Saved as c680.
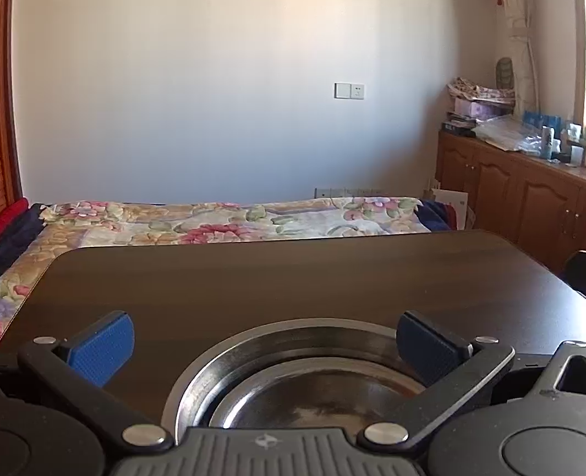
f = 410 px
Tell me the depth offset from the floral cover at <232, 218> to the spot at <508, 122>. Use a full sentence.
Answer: The range offset of the spot at <508, 122> beyond the floral cover at <232, 218> is 0.46m.
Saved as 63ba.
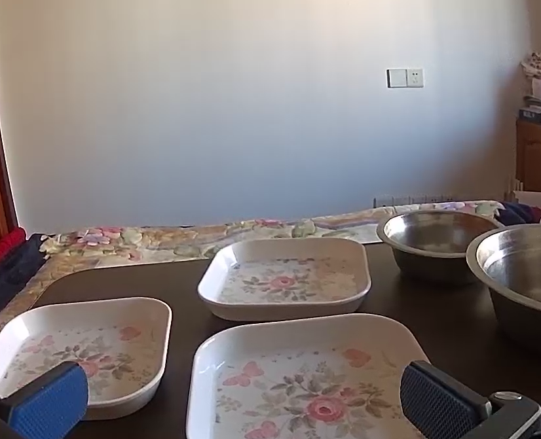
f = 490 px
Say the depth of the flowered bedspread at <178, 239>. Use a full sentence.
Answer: The camera sees the flowered bedspread at <178, 239> at a depth of 1.37m.
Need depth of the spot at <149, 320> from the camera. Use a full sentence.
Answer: Looking through the camera, the spot at <149, 320> is about 0.38m away.
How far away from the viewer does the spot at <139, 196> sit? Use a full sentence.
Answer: The distance between the lens and the spot at <139, 196> is 2.11m.
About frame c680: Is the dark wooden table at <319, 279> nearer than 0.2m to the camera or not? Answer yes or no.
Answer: no
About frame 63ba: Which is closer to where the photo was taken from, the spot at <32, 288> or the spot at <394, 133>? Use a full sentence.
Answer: From the camera's viewpoint, the closer of the spot at <32, 288> and the spot at <394, 133> is the spot at <32, 288>.
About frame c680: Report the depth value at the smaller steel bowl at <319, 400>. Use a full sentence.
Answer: The estimated depth of the smaller steel bowl at <319, 400> from the camera is 0.22m.
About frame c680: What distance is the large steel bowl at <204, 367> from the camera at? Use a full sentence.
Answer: The depth at the large steel bowl at <204, 367> is 0.21m.
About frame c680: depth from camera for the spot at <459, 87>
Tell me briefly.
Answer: The depth of the spot at <459, 87> is 2.02m.
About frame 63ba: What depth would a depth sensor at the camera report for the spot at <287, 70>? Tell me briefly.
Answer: The spot at <287, 70> lies at roughly 1.99m from the camera.
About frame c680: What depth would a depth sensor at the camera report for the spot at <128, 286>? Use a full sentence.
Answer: The camera sees the spot at <128, 286> at a depth of 0.42m.
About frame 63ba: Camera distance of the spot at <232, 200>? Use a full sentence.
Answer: In camera coordinates, the spot at <232, 200> has a depth of 2.13m.
